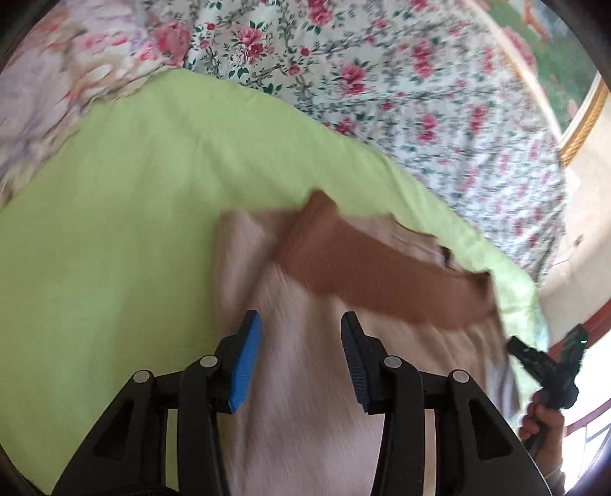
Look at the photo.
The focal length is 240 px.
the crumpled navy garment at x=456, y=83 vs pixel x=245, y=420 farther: not found
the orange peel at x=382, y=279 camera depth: not visible
